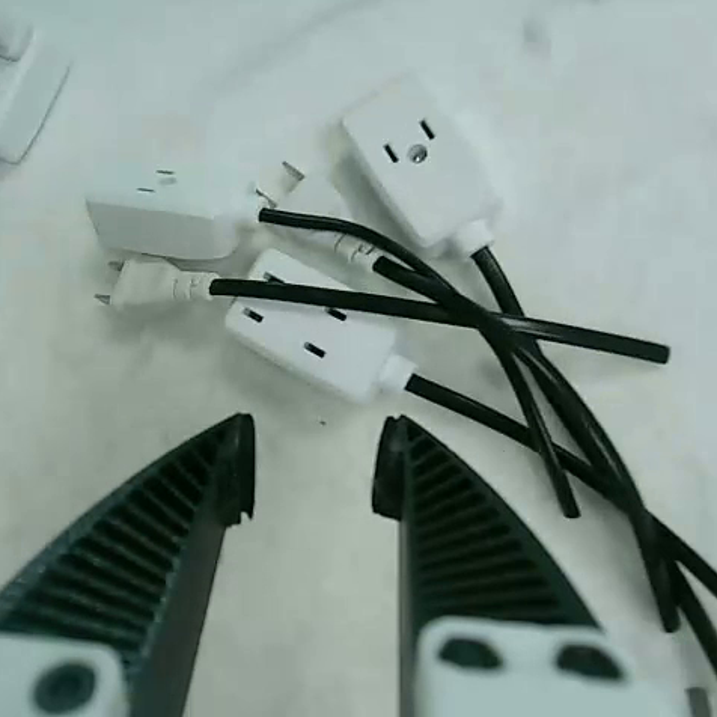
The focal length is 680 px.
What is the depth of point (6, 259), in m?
0.249
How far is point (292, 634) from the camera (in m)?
0.192
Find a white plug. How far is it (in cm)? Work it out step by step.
Location: (422, 166)
Endpoints: (375, 96), (477, 248)
Size in pixels = √((477 − 375)² + (248 − 96)²) = 183 px
True size ≈ 5.4 cm
Depth = focal length × true size ÷ size in pixels = 680 × 5.4 ÷ 183 = 20.1 cm
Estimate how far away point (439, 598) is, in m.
0.088
